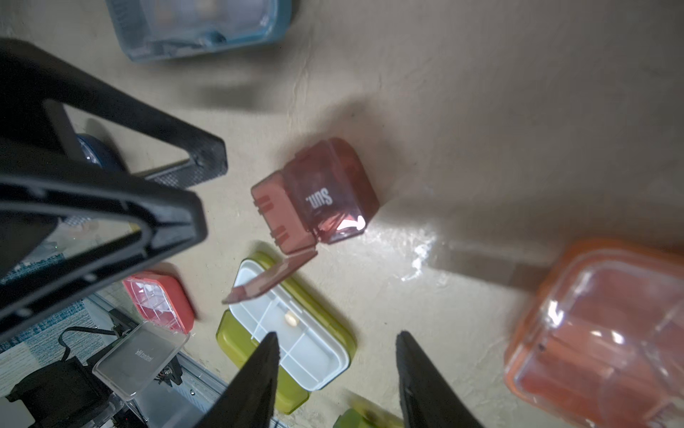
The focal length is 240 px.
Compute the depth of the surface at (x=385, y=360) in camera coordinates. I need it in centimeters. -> 15.6
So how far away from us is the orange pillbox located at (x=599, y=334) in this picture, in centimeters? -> 8.6
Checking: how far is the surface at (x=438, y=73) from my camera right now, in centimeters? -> 8.9
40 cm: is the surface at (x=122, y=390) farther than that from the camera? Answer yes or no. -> No.
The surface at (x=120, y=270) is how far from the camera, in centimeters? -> 8.3
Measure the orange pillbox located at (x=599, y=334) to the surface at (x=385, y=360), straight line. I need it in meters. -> 0.106
